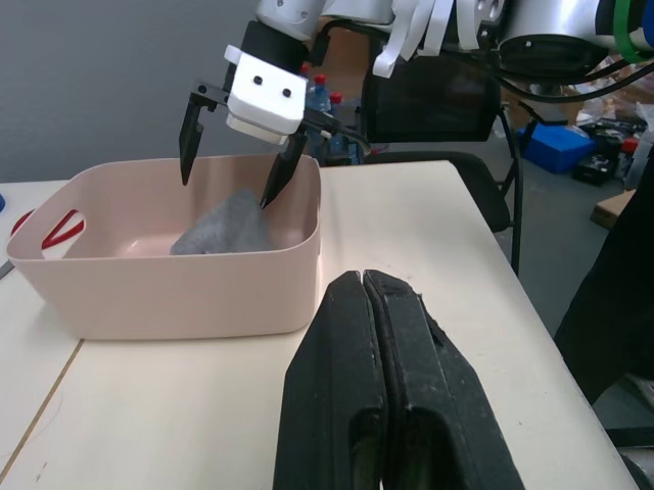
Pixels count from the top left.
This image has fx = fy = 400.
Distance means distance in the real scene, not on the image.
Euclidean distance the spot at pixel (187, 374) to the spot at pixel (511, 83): 333 millimetres
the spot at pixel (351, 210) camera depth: 484 millimetres
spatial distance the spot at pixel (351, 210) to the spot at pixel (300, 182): 127 millimetres
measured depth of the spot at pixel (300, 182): 369 millimetres
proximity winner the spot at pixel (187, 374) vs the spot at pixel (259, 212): the spot at pixel (187, 374)
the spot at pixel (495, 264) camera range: 392 millimetres
